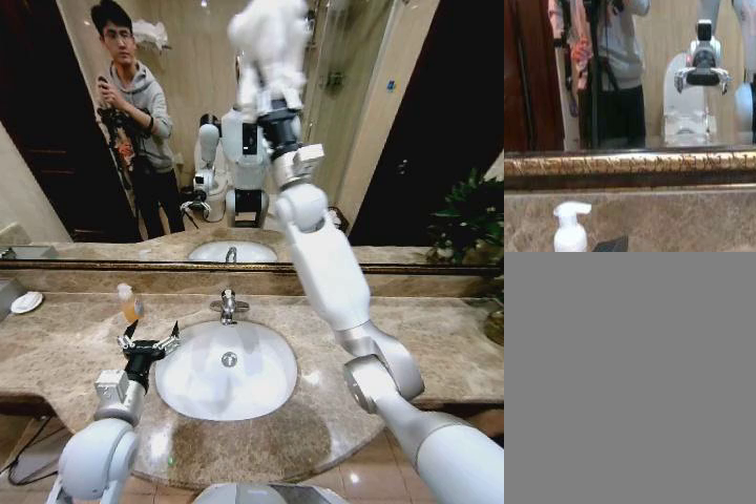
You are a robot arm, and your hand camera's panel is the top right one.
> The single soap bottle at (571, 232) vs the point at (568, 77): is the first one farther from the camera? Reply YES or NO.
NO
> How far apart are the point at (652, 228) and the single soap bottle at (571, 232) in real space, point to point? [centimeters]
Roughly 12.1 cm.
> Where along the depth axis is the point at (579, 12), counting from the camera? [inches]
Roughly 53.6 in from the viewpoint.
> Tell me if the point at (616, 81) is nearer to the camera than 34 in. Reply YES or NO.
NO
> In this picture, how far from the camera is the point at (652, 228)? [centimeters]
I'd say 42.1 cm.
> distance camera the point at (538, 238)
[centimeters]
Looks like 46.0 cm.
